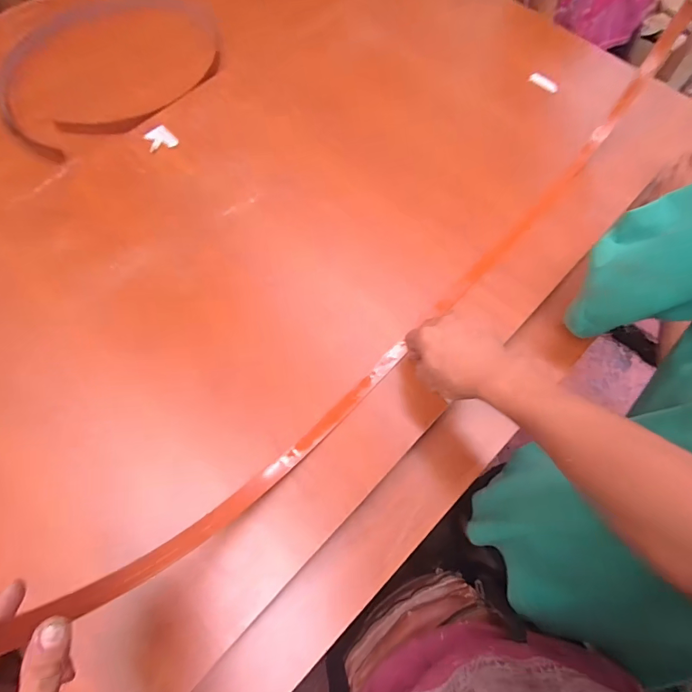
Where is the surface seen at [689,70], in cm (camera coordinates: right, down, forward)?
(124.8, -99.4, 150.7)

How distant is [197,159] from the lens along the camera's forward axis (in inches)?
26.82

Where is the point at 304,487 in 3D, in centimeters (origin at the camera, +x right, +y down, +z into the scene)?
(-4.6, 15.9, 45.8)

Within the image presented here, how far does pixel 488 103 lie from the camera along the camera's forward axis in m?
0.734

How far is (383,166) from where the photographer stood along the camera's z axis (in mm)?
694

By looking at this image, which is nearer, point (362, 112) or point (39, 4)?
point (362, 112)

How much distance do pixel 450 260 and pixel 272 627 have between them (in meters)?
0.521

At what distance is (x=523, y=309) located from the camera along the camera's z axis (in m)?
0.550

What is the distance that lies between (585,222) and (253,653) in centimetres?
70.1

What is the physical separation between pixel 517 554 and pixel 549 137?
0.652 m

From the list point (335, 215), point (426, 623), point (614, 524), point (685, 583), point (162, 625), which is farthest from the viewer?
point (335, 215)

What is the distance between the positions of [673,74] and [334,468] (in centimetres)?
192.7

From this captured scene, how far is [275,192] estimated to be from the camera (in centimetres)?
67.3

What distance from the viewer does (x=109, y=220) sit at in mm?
637

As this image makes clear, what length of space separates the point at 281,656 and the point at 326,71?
84.7cm

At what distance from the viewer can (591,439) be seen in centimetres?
33.2

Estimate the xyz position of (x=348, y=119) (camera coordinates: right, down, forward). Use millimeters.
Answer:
(7, -368, 700)

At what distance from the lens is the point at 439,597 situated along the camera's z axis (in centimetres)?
50.2

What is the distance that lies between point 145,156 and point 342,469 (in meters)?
0.570

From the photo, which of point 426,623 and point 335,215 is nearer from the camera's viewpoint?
point 426,623

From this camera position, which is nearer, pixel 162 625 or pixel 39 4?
pixel 162 625

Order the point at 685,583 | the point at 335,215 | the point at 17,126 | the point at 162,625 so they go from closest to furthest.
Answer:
1. the point at 685,583
2. the point at 162,625
3. the point at 335,215
4. the point at 17,126

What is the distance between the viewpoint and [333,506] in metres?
0.455
